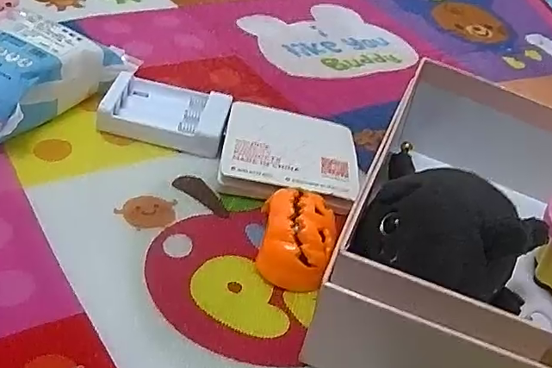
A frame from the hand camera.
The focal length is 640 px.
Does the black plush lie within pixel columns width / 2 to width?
Yes

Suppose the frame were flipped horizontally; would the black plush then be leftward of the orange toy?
Yes

